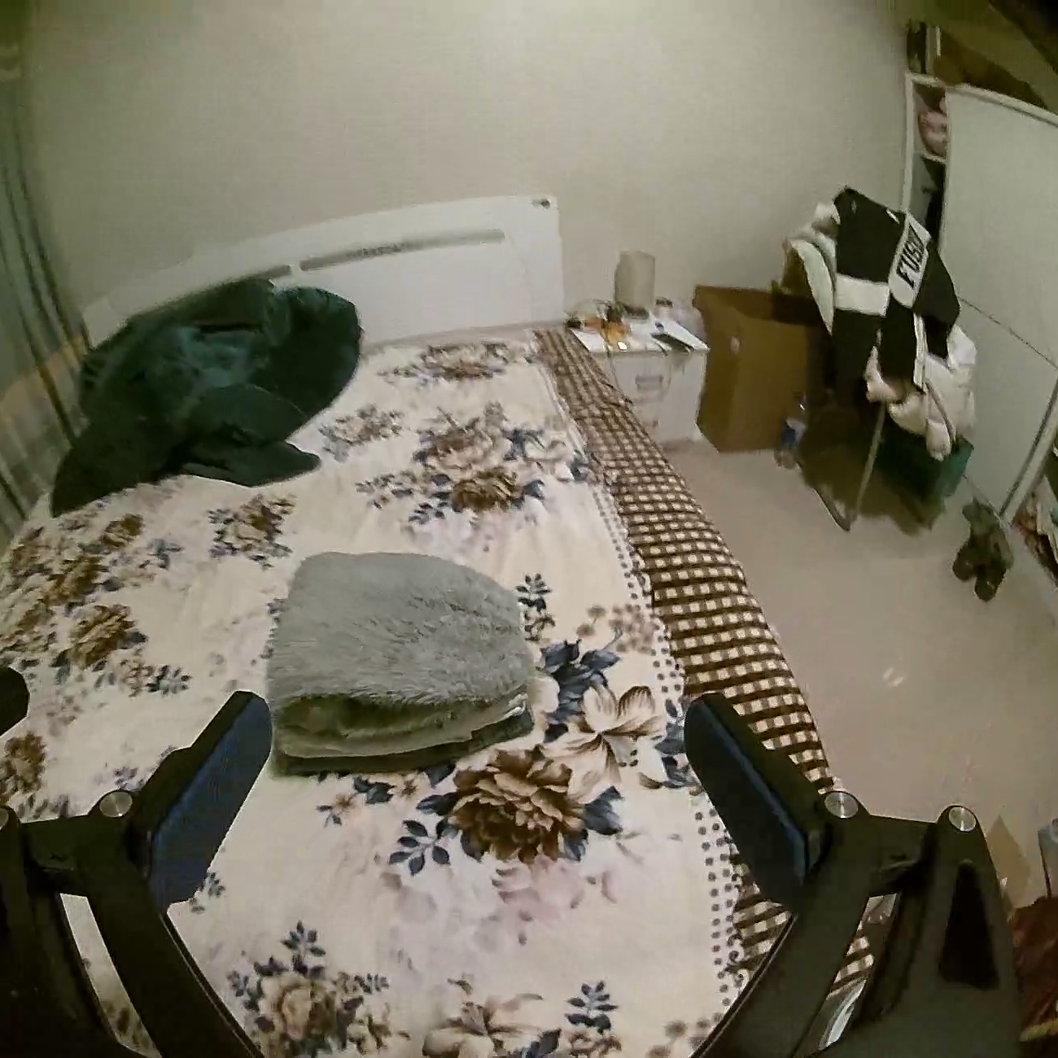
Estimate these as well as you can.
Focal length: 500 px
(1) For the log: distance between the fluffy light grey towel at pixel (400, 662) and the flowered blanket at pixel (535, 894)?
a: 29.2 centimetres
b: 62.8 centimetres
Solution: a
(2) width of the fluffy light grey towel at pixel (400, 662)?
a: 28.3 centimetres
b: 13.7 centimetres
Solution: a
